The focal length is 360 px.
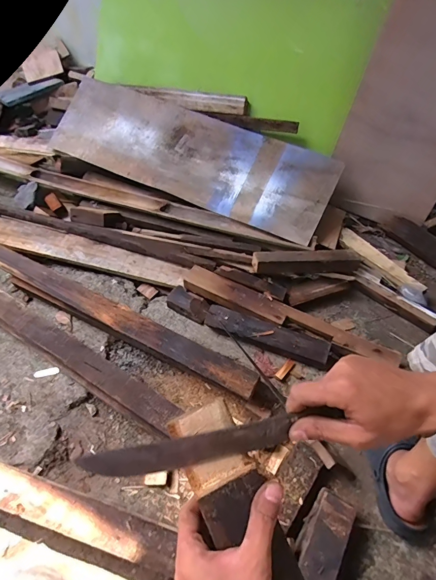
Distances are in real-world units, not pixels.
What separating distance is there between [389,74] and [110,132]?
2.727 feet

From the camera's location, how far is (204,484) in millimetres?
321

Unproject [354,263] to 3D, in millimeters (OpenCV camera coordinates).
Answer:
(363, -70, 944)

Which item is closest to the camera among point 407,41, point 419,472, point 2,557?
point 419,472

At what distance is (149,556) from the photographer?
615 millimetres

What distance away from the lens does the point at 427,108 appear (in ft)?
3.09

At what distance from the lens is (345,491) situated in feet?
2.40

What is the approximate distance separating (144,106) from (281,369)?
3.047 feet

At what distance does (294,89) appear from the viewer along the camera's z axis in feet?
3.93

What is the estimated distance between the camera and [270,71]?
3.949ft

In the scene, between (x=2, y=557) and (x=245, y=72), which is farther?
(x=245, y=72)

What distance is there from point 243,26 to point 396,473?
1284 millimetres

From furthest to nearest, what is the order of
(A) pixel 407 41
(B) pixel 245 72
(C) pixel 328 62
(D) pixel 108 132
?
(B) pixel 245 72 → (D) pixel 108 132 → (C) pixel 328 62 → (A) pixel 407 41

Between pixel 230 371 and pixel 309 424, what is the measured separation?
45.7 centimetres

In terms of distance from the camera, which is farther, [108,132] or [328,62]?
[108,132]

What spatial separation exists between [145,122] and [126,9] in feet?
1.62

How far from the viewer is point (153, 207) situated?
3.627 feet

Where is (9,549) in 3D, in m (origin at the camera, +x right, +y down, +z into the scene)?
(-0.411, 0.512, 0.702)

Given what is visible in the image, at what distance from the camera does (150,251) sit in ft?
3.39

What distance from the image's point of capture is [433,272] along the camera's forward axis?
1024 millimetres

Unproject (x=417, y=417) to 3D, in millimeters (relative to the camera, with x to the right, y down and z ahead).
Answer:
(169, 109, 303)

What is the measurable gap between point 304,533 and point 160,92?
1286mm

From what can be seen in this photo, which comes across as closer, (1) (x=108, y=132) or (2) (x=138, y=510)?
(2) (x=138, y=510)
